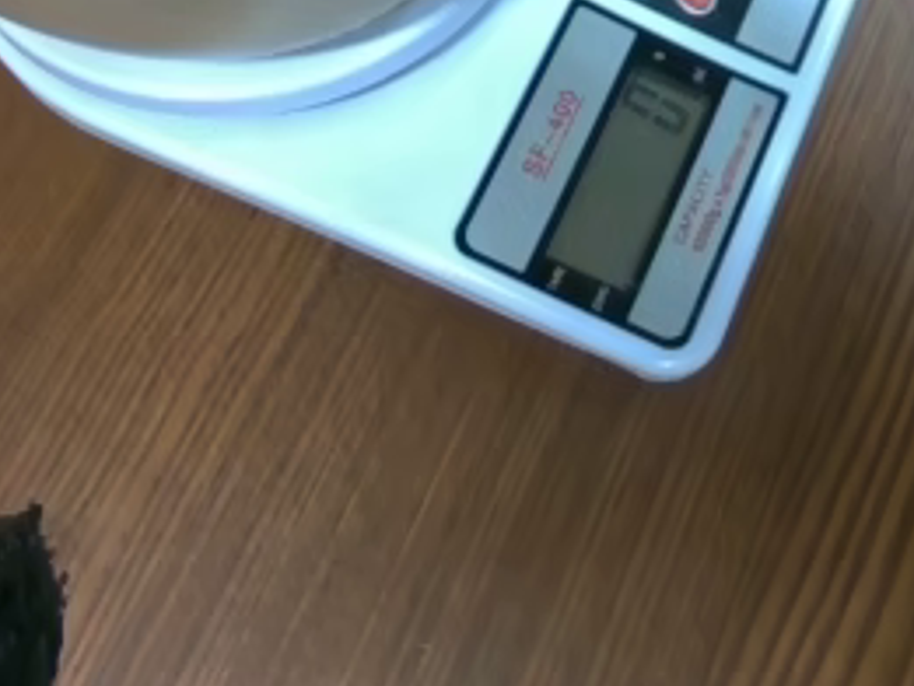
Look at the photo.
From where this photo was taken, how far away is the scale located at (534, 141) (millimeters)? Maybe 256 mm.
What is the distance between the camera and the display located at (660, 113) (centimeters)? The depth is 26.3 cm.
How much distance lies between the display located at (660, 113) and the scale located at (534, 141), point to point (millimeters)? Somewhere around 30 mm.
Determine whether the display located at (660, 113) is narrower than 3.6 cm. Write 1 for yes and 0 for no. 1
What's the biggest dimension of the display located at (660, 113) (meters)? It comes to about 0.051 m.
